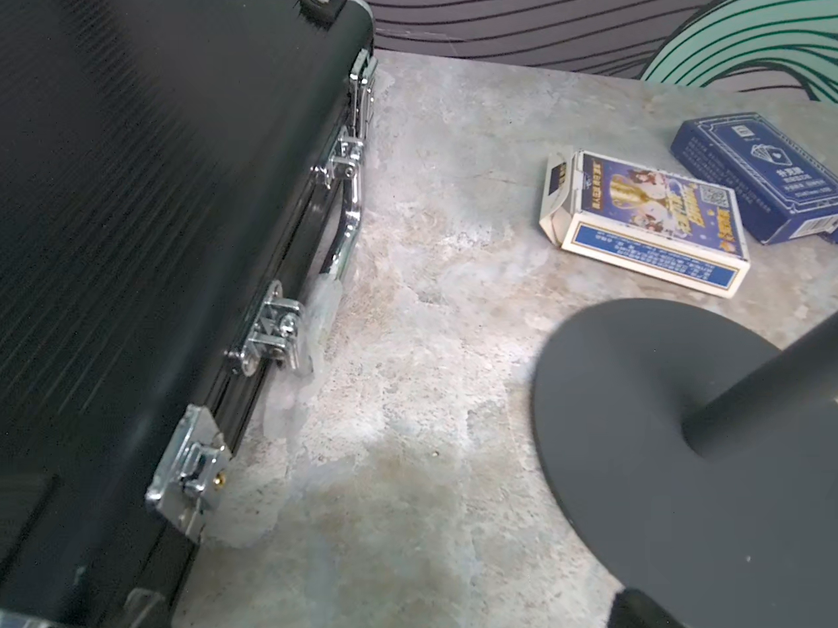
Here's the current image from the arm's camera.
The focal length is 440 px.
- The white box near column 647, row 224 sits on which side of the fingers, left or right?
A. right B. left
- A
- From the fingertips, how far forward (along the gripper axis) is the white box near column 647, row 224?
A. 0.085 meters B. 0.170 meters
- B
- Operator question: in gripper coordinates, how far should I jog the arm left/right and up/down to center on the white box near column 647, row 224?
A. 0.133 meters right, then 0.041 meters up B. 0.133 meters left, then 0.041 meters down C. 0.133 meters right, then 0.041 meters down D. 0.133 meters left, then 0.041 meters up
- A
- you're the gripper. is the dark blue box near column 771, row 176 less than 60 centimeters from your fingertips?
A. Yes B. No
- A
